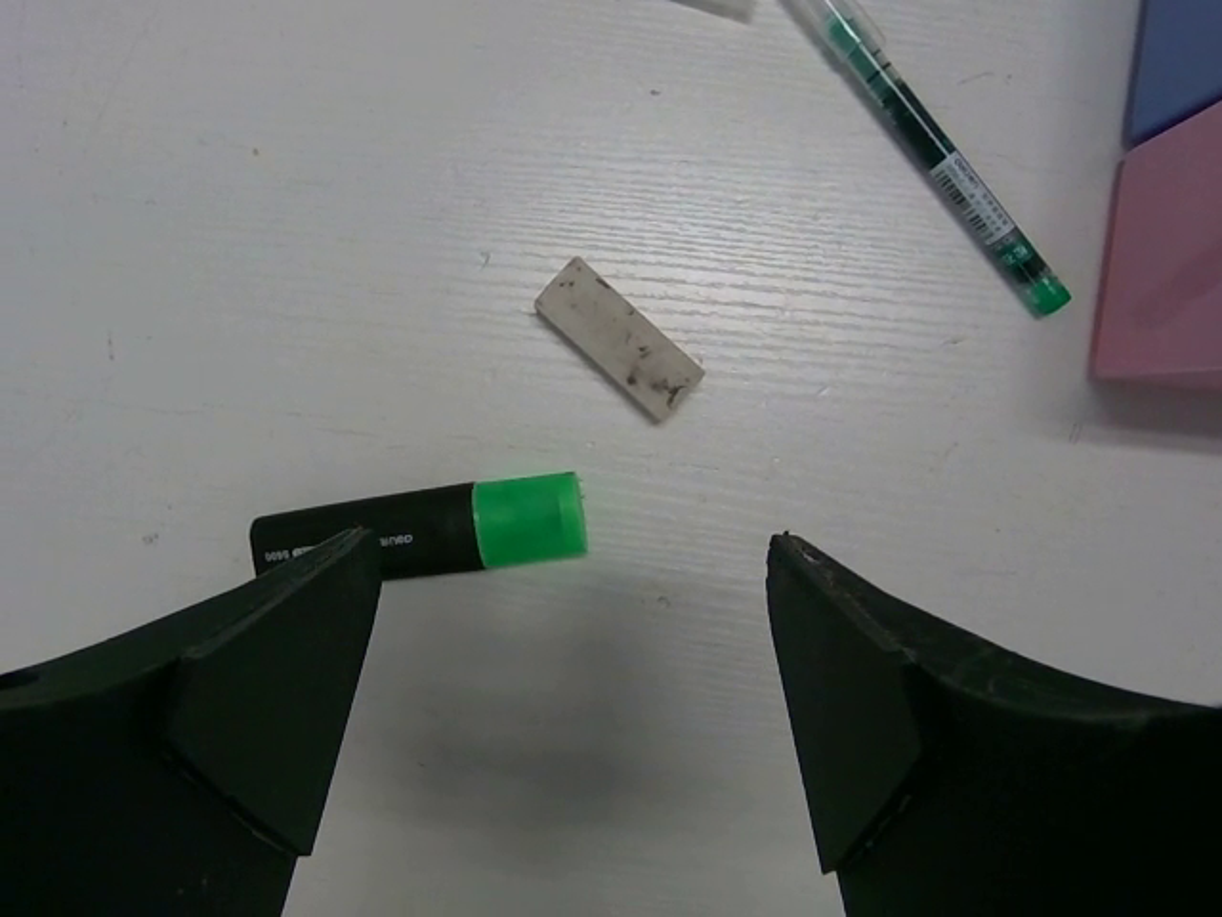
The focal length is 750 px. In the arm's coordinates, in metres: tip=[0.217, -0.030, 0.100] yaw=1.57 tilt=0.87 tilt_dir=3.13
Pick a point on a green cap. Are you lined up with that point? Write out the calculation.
Green cap: at (531, 516)
Going straight down, the gripper lands at: (577, 516)
Gap right in the image: about -0.014 m
Gap up in the image: about 0.000 m
Image right, in the arm's axes = (cos(yaw), sin(yaw)) = (cos(1.57), sin(1.57)) = (0.001, 1.000)
Image up, in the arm's axes = (-sin(yaw), cos(yaw)) = (-1.000, 0.001)
Move = gap right * image right + gap up * image up = -0.014 * (0.001, 1.000) + 0.000 * (-1.000, 0.001) = (0.000, -0.014) m
Target = tip + move = (0.217, -0.030) + (0.000, -0.014) = (0.217, -0.044) m
Distance to move = sqrt(0.000^2 + (-0.014)^2) = 0.014 m
Lined up (within 0.02 m)? 0.014 < 0.02, so yes
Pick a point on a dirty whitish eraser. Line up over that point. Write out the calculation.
Dirty whitish eraser: at (579, 304)
Going straight down, the gripper lands at: (577, 516)
Gap right in the image: about 0.000 m
Gap up in the image: about 0.064 m
Image right, in the arm's axes = (cos(yaw), sin(yaw)) = (cos(1.57), sin(1.57)) = (0.001, 1.000)
Image up, in the arm's axes = (-sin(yaw), cos(yaw)) = (-1.000, 0.001)
Move = gap right * image right + gap up * image up = 0.000 * (0.001, 1.000) + 0.064 * (-1.000, 0.001) = (-0.064, 0.000) m
Target = tip + move = (0.217, -0.030) + (-0.064, 0.000) = (0.153, -0.030) m
Distance to move = sqrt((-0.064)^2 + 0.000^2) = 0.064 m
Lined up before the move (within 0.02 m)? 0.064 >= 0.02, so no
